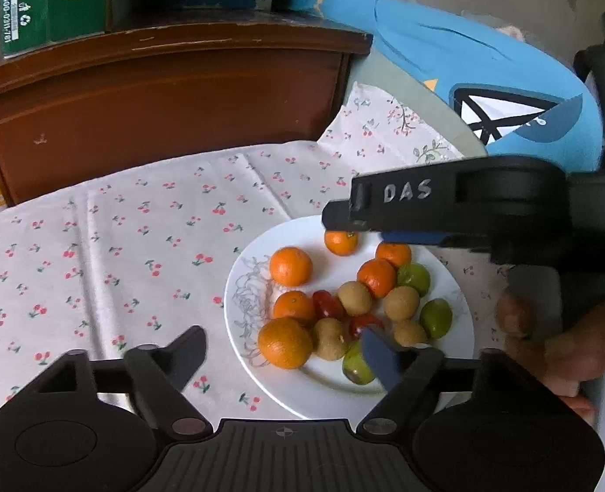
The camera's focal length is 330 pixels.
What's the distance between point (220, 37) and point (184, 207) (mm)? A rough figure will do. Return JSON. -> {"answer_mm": 180}
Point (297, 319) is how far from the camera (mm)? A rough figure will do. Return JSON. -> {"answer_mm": 218}
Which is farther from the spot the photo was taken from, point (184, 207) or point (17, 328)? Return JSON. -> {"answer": "point (184, 207)"}
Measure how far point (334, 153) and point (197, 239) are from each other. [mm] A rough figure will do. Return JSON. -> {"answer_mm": 234}
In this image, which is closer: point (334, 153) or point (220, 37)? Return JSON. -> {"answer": "point (220, 37)"}
